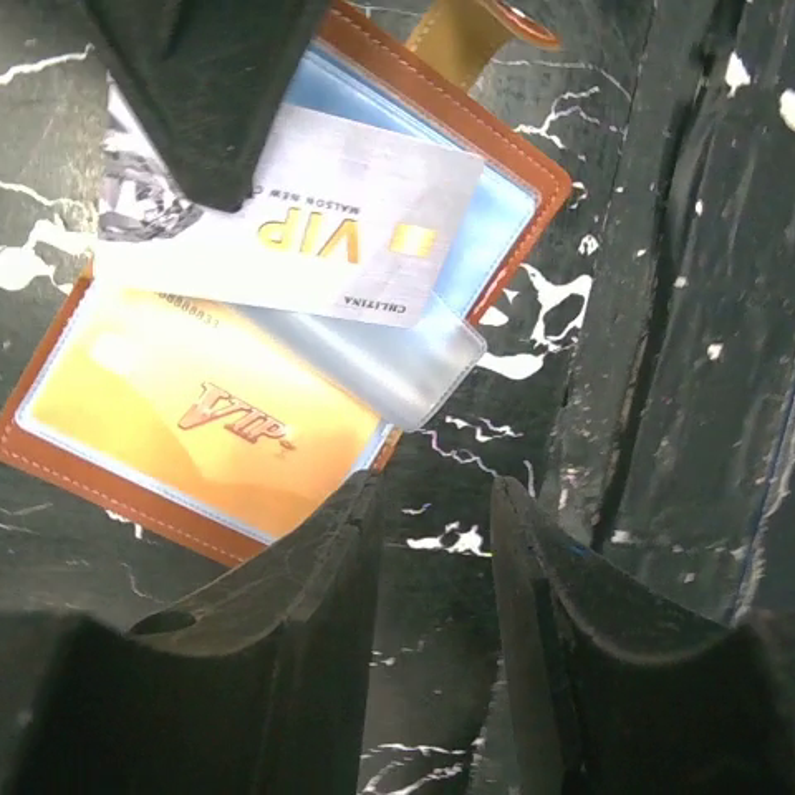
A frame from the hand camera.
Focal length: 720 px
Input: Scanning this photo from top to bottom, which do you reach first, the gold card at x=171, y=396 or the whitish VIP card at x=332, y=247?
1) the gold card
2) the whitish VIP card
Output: 2)
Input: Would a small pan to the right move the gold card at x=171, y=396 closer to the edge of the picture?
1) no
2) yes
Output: 2)
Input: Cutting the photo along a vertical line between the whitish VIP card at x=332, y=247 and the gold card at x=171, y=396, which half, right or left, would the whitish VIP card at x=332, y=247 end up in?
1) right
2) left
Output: 1)
